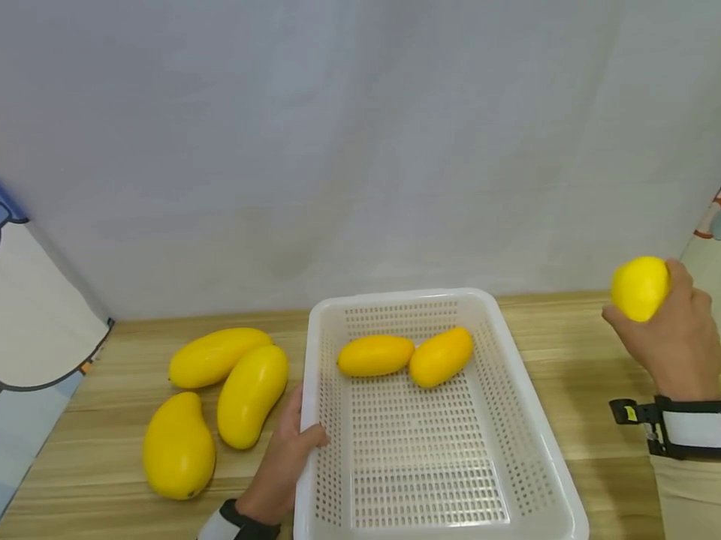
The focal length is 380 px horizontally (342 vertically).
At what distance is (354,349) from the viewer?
56.8 centimetres

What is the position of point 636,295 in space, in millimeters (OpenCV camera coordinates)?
(321, 32, 443)

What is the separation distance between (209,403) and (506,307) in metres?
0.513

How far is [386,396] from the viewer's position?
1.815 ft

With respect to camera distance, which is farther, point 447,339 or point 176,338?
point 176,338

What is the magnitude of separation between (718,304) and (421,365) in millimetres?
520

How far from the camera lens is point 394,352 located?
1.862 ft

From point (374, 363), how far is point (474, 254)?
0.258 metres

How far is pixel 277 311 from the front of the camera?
0.676 meters

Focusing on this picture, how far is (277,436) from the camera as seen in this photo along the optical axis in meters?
0.414

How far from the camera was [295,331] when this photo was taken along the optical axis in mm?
671

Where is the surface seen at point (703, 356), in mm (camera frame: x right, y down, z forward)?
(334, 94, 371)

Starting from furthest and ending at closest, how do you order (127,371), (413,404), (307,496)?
(127,371), (413,404), (307,496)

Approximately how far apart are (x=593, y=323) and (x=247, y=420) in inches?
21.92

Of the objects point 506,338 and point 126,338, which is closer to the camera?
point 506,338

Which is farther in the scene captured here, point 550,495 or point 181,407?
point 181,407

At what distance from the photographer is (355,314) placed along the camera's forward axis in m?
0.584

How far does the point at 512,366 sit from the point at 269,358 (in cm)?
33.4

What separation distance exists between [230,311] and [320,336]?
233mm

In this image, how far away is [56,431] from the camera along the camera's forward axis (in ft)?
1.843

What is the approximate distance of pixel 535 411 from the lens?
0.423 meters

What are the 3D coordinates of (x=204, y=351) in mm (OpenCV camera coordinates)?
(-234, 136, 574)

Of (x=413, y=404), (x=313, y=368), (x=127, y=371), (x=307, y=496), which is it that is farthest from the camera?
(x=127, y=371)
